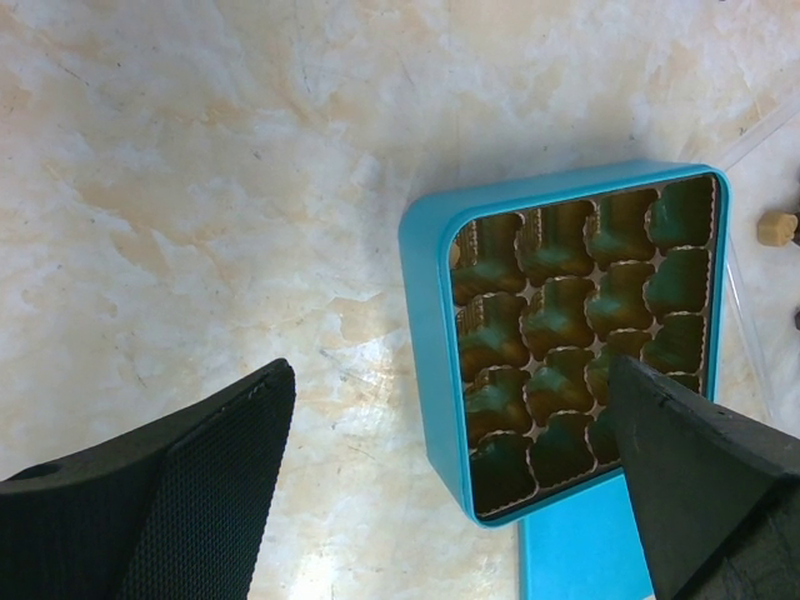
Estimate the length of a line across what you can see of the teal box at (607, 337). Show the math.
Physical size ≈ 19.4 cm
Edges: (415, 363), (719, 323)
Size in the image = √((719 - 415)² + (363 - 323)²) = 307 px
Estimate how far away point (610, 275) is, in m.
0.313
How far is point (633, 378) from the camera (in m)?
0.129
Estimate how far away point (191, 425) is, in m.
0.095
